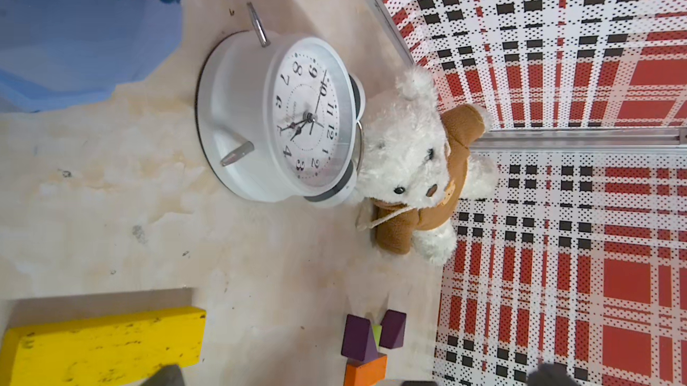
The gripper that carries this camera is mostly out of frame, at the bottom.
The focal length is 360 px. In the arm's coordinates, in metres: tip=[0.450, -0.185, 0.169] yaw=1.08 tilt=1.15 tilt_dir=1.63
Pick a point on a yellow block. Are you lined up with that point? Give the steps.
Yellow block: pixel (61, 361)
Spot straight below the gripper: (67, 306)
Error right in the picture ≈ -0.007 m
Error up in the picture ≈ -0.019 m
Picture right, in the arm's axes = (cos(yaw), sin(yaw)) = (cos(1.08), sin(1.08)) = (0.471, 0.882)
Picture up, in the arm's axes = (-sin(yaw), cos(yaw)) = (-0.882, 0.471)
Move = error right * picture right + error up * picture up = -0.007 * (0.471, 0.882) + (-0.019) * (-0.882, 0.471) = (0.013, -0.015) m
Goal = tip + move = (0.450, -0.185) + (0.013, -0.015) = (0.463, -0.200) m
Length of the move = sqrt(0.013^2 + (-0.015)^2) = 0.01985 m
Lined up (within 0.02 m)? 0.01985 < 0.02, so yes
